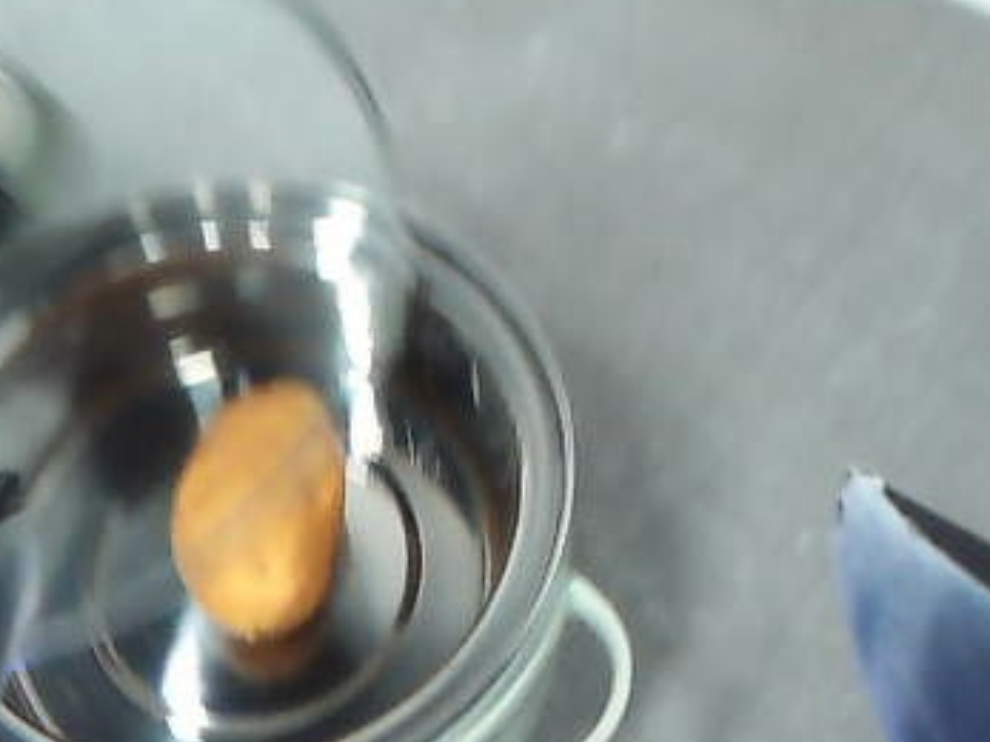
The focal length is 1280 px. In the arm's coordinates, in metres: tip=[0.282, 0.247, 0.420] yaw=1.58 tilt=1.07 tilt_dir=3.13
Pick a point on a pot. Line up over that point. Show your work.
Pot: at (500, 720)
Where the gripper would land: below the picture
Error right in the picture: about 0.037 m
Error up in the picture: about 0.084 m
Picture right, in the arm's axes = (cos(yaw), sin(yaw)) = (cos(1.58), sin(1.58)) = (-0.009, 1.000)
Picture up, in the arm's axes = (-sin(yaw), cos(yaw)) = (-1.000, -0.009)
Move = error right * picture right + error up * picture up = 0.037 * (-0.009, 1.000) + 0.084 * (-1.000, -0.009) = (-0.084, 0.036) m
New position = tip + move = (0.282, 0.247) + (-0.084, 0.036) = (0.198, 0.283) m
Length of the move = sqrt((-0.084)^2 + 0.036^2) = 0.091 m
Lined up before the move (within 0.02 m)? 0.091 >= 0.02, so no
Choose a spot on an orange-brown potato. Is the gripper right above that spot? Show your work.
Orange-brown potato: at (263, 506)
Where the gripper would land: below the picture
Error right in the picture: about -0.046 m
Error up in the picture: about 0.163 m
Picture right, in the arm's axes = (cos(yaw), sin(yaw)) = (cos(1.58), sin(1.58)) = (-0.009, 1.000)
Picture up, in the arm's axes = (-sin(yaw), cos(yaw)) = (-1.000, -0.009)
Move = error right * picture right + error up * picture up = -0.046 * (-0.009, 1.000) + 0.163 * (-1.000, -0.009) = (-0.163, -0.047) m
New position = tip + move = (0.282, 0.247) + (-0.163, -0.047) = (0.119, 0.200) m
Length of the move = sqrt((-0.163)^2 + (-0.047)^2) = 0.170 m
Lined up (within 0.02 m)? 0.170 >= 0.02, so no
